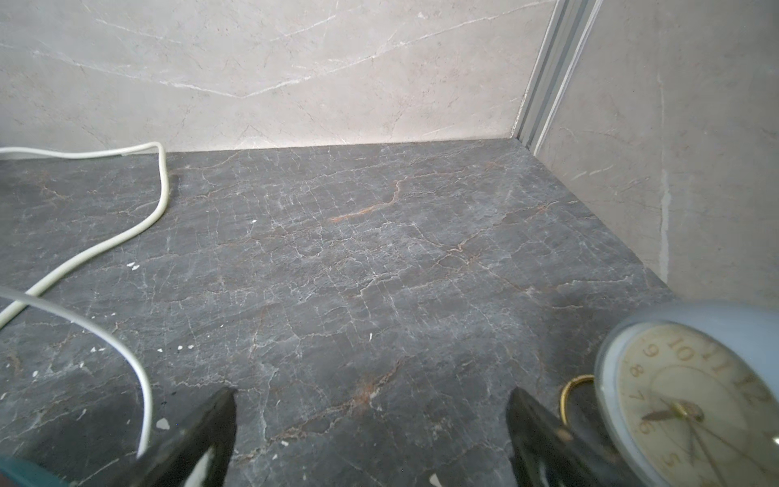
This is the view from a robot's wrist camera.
the clock distance from fingertips ... 14 cm.
